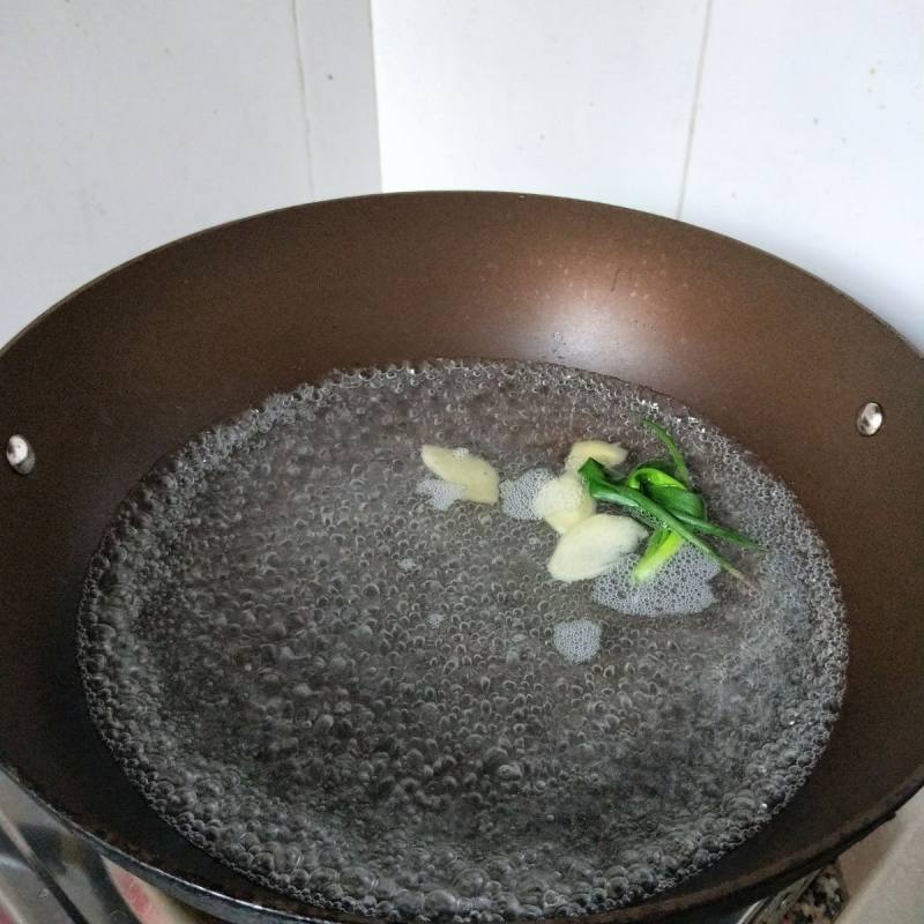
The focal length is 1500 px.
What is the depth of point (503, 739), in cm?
38.8
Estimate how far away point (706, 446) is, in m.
0.459
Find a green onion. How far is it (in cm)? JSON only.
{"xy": [663, 508], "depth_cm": 43.1}
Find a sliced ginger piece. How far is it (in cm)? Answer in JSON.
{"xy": [594, 546], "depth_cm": 43.2}
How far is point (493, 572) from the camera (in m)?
0.427
